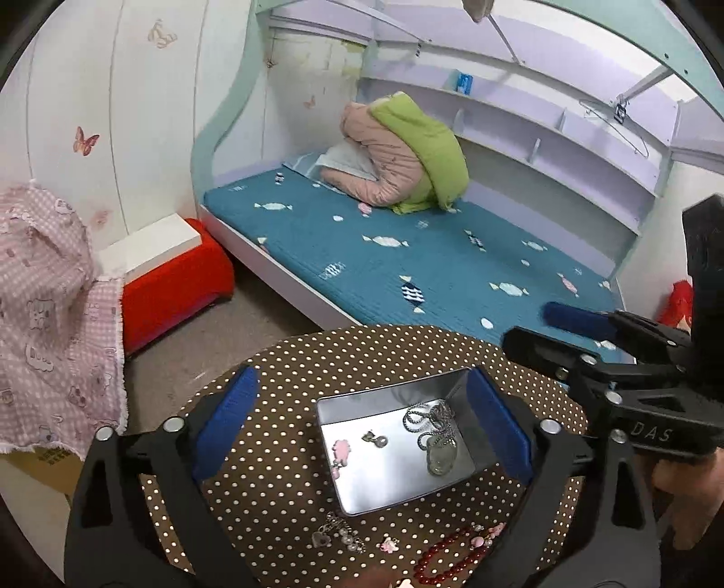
A string stretched from the surface at [191, 174] to the surface at [563, 215] would measure 1923 mm.
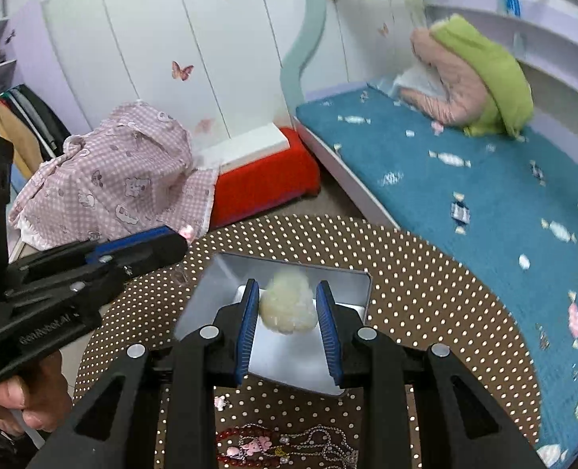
A string stretched from the surface at [456, 266] to the surface at [246, 91] would measure 1328 mm.
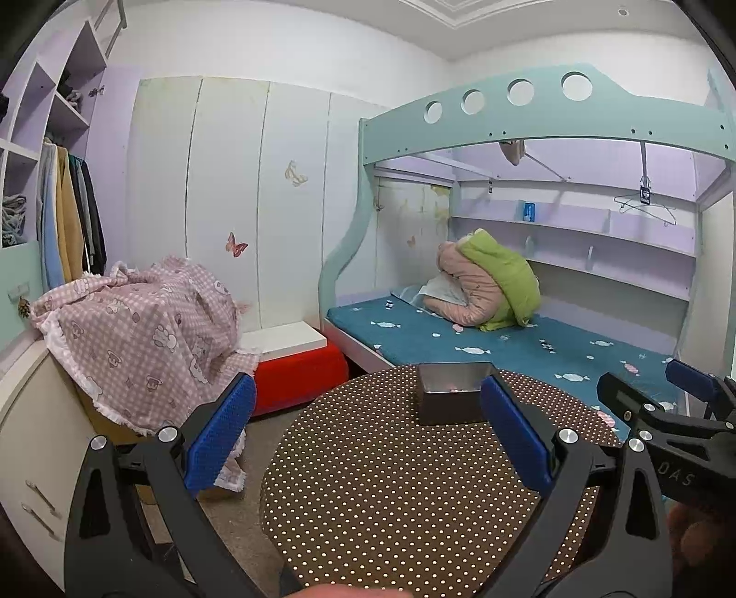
A string stretched from the surface at [357, 175] to the surface at [598, 279] would measure 1667 mm.
